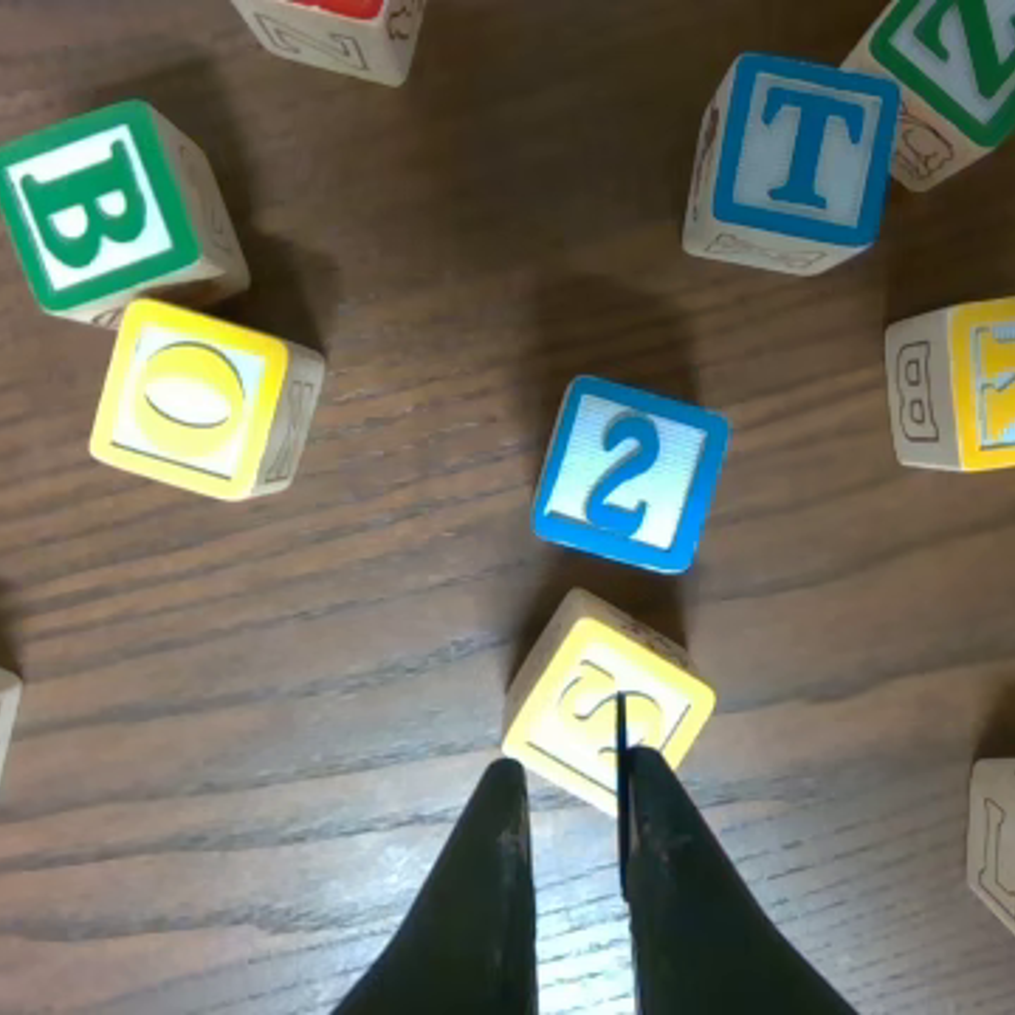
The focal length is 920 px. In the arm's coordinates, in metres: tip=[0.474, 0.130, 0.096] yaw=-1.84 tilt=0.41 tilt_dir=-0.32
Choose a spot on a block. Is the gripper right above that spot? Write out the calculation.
Block: pixel (117, 215)
Spot straight below the gripper: (547, 686)
Gap right in the image: about -0.075 m
Gap up in the image: about 0.082 m
Image right, in the arm's axes = (cos(yaw), sin(yaw)) = (cos(-1.84), sin(-1.84)) = (-0.266, -0.964)
Image up, in the arm's axes = (-sin(yaw), cos(yaw)) = (0.964, -0.266)
Move = gap right * image right + gap up * image up = -0.075 * (-0.266, -0.964) + 0.082 * (0.964, -0.266) = (0.099, 0.050) m
New position = tip + move = (0.474, 0.130) + (0.099, 0.050) = (0.573, 0.180) m
Length of the move = sqrt(0.099^2 + 0.050^2) = 0.111 m
Lined up (within 0.02 m)? 0.111 >= 0.02, so no
